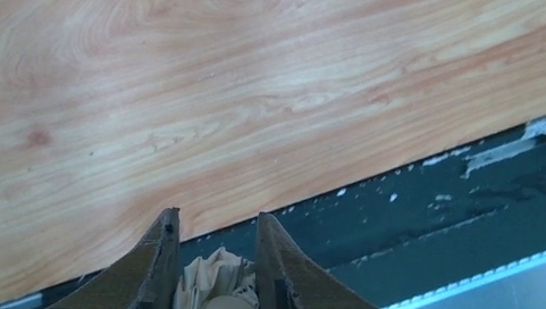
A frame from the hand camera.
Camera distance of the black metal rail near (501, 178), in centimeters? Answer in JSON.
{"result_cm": 42.8}
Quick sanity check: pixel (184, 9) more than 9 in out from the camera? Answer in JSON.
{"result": true}
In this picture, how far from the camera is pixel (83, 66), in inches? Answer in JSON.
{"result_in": 13.2}
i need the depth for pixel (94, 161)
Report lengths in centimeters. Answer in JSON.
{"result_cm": 35.7}
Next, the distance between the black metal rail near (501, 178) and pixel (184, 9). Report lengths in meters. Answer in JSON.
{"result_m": 0.292}
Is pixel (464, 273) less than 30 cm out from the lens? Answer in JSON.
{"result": false}
